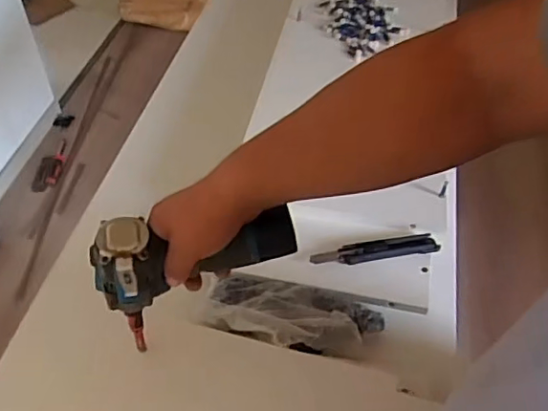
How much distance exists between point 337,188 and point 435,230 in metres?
0.43

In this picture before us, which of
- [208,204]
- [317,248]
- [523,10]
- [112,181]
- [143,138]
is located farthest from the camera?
[143,138]

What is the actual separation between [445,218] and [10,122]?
6.308 ft

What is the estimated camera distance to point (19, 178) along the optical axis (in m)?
2.02

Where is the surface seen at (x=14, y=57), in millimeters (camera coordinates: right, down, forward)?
(-1043, -595, 2286)

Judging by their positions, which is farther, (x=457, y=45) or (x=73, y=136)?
(x=73, y=136)

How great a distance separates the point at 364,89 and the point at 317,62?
2.509 feet

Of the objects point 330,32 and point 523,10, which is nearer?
point 523,10

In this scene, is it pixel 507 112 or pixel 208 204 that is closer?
pixel 507 112

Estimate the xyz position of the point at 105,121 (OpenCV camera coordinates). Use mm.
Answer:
(-691, -343, 2337)

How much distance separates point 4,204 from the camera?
6.305 feet

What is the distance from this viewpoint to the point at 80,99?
93.67 inches

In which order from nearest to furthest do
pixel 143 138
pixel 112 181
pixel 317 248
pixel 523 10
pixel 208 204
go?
pixel 523 10 → pixel 208 204 → pixel 317 248 → pixel 112 181 → pixel 143 138

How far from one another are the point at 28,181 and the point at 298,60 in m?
1.28

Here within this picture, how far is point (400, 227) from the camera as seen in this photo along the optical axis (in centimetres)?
88.3

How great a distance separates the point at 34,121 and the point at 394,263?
192.4 centimetres

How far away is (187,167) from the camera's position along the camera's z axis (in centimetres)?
135.2

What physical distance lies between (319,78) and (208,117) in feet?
1.22

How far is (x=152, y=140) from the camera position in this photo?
1320 millimetres

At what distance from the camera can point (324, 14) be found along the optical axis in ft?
4.25

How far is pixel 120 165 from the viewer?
1.22 meters

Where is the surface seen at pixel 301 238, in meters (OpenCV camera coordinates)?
(0.042, 0.050, 0.860)

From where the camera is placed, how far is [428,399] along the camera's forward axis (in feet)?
2.25
